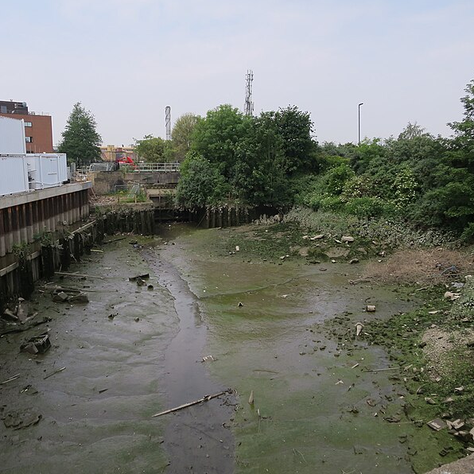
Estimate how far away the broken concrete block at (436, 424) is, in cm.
802.3
